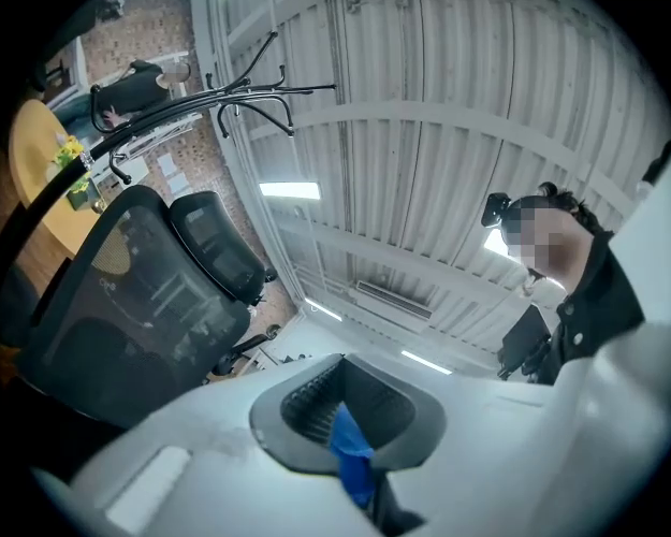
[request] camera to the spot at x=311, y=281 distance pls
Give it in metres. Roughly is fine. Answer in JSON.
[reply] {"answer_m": 3.57}
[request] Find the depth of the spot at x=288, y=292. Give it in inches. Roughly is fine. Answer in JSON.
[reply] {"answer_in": 158}
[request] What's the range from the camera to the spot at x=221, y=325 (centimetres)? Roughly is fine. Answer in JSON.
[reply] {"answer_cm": 40}
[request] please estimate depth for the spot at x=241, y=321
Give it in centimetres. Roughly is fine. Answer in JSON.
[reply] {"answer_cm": 45}
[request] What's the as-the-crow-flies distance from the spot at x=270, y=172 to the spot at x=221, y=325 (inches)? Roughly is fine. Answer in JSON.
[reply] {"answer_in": 102}
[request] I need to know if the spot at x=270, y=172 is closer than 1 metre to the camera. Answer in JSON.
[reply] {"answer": false}
